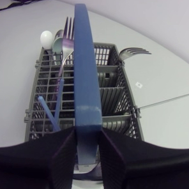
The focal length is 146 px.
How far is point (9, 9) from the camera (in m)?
0.70
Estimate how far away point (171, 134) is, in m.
0.30
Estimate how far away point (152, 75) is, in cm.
41.0
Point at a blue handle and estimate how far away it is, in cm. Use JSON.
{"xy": [85, 80], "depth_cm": 10.8}
